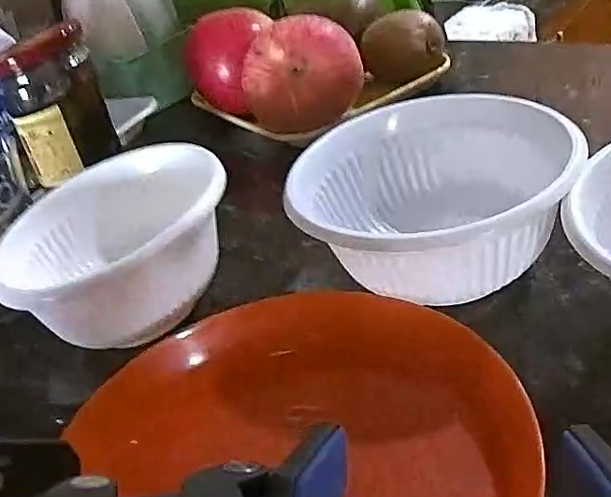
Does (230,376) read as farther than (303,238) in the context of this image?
No

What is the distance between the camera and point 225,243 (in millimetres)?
405

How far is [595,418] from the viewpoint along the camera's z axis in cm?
23.2

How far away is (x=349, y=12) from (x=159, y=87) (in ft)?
0.620

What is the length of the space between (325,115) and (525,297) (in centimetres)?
21.0

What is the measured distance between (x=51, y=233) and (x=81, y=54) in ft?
0.422

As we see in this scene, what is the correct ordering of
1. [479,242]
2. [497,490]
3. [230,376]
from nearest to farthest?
[497,490] → [479,242] → [230,376]

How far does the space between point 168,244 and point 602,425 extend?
0.619 ft

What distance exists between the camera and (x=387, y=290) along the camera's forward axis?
292 millimetres

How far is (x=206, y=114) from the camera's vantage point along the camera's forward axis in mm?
582

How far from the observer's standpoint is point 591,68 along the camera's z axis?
0.469m

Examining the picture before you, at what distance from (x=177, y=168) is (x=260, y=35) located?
5.28 inches

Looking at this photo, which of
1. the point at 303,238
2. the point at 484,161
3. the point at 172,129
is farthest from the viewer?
the point at 172,129

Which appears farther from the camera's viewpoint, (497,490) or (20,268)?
(20,268)

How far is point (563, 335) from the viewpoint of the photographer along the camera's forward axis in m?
0.271

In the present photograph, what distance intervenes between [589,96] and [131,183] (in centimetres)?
30.0

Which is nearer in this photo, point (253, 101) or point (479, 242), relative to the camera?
point (479, 242)

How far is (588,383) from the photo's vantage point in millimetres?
246

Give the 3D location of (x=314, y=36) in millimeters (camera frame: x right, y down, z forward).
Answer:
(3, -137, 439)

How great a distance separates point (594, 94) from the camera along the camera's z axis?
437mm

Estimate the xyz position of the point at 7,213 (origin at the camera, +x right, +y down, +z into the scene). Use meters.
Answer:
(-0.198, -0.023, 0.429)

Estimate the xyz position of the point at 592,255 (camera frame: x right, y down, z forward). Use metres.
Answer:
(0.094, 0.002, 0.216)

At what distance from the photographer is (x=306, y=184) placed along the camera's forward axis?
0.317 meters
